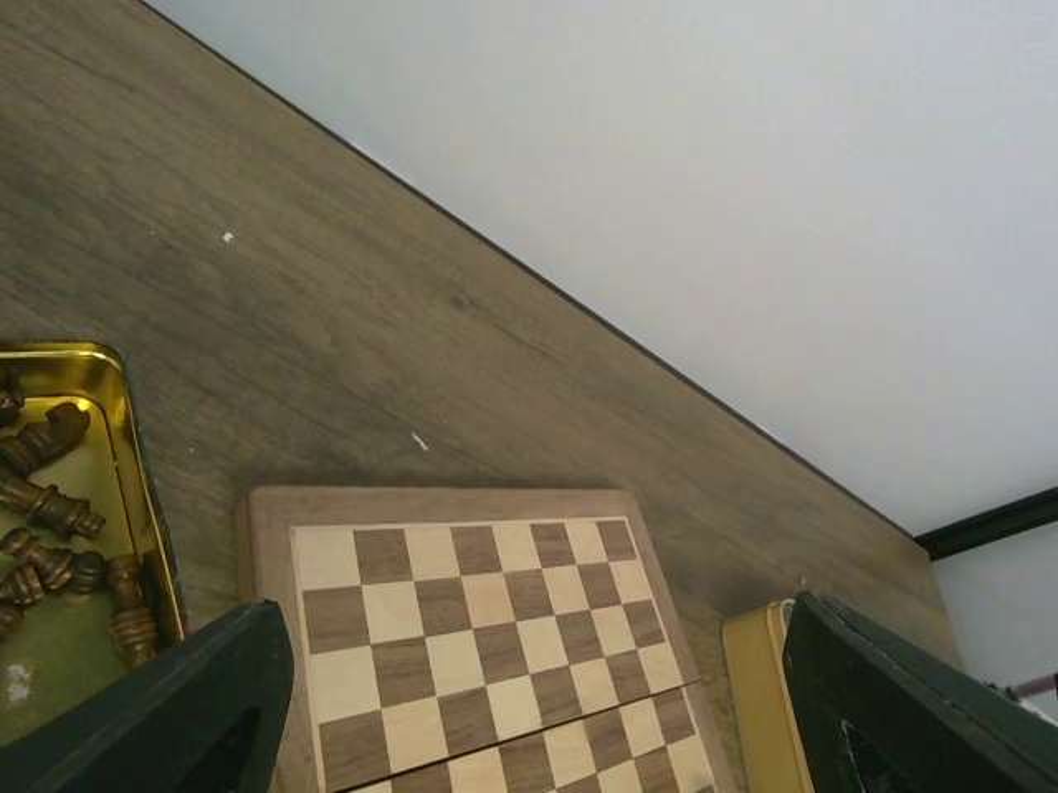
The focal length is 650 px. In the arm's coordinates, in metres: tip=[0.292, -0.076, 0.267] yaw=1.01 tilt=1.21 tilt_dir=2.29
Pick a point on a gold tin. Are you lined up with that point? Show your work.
Gold tin: pixel (60, 660)
Where the gripper would land if it went straight down: below the image
Gap right in the image ≈ -0.052 m
Gap up in the image ≈ 0.050 m
Image right, in the arm's axes = (cos(yaw), sin(yaw)) = (cos(1.01), sin(1.01)) = (0.532, 0.847)
Image up, in the arm's axes = (-sin(yaw), cos(yaw)) = (-0.847, 0.532)
Move = gap right × image right + gap up × image up = -0.052 × (0.532, 0.847) + 0.050 × (-0.847, 0.532) = (-0.070, -0.017) m
New position = tip + move = (0.292, -0.076) + (-0.070, -0.017) = (0.222, -0.093) m
Distance to move = √((-0.070)² + (-0.017)²) = 0.072 m
Lined up (within 0.02 m)? 0.072 ≥ 0.02, so no
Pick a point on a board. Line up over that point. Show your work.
Board: pixel (471, 626)
Where the gripper would land if it went straight down: below the image
Gap right in the image ≈ 0.127 m
Gap up in the image ≈ 0.094 m
Image right, in the arm's axes = (cos(yaw), sin(yaw)) = (cos(1.01), sin(1.01)) = (0.532, 0.847)
Image up, in the arm's axes = (-sin(yaw), cos(yaw)) = (-0.847, 0.532)
Move = gap right × image right + gap up × image up = 0.127 × (0.532, 0.847) + 0.094 × (-0.847, 0.532) = (-0.012, 0.158) m
New position = tip + move = (0.292, -0.076) + (-0.012, 0.158) = (0.280, 0.082) m
Distance to move = √((-0.012)² + 0.158²) = 0.158 m
Already lined up (within 0.02 m)? 0.158 ≥ 0.02, so no
